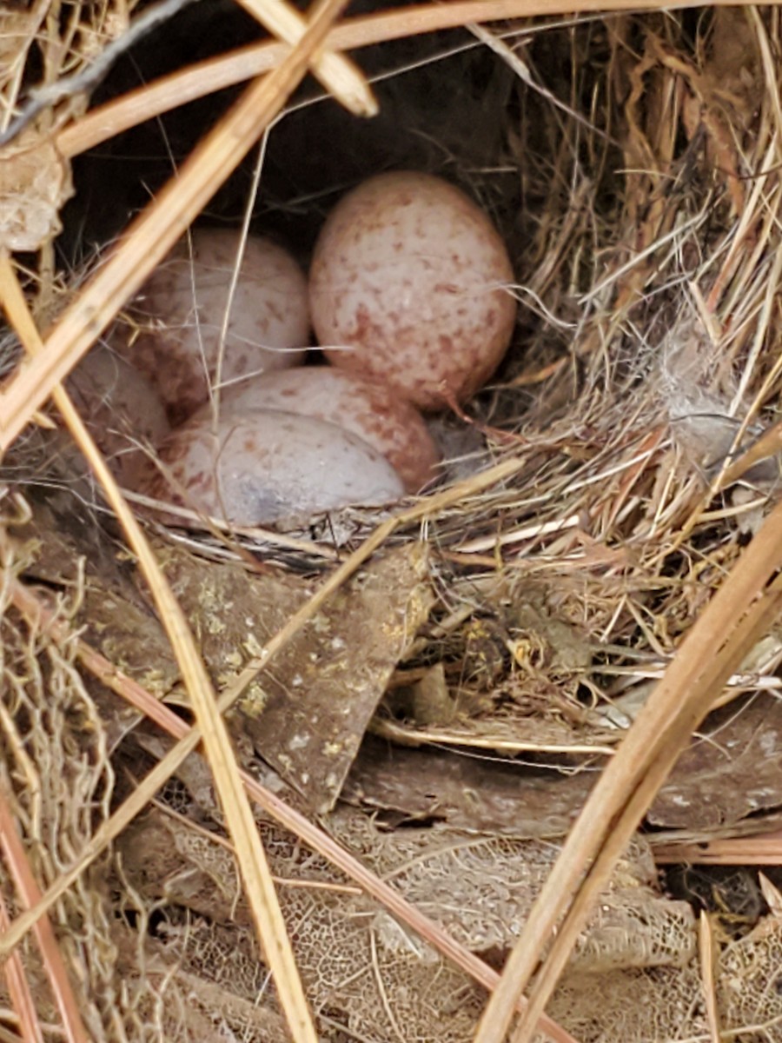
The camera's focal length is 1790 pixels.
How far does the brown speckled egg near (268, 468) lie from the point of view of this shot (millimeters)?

around 130 millimeters

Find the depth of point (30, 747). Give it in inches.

around 4.2 inches

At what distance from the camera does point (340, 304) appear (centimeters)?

around 14.3 centimeters

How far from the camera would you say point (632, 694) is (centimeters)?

around 12.2 centimeters

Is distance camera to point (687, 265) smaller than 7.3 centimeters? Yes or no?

no

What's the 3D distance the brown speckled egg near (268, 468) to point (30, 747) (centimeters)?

around 3.2 centimeters

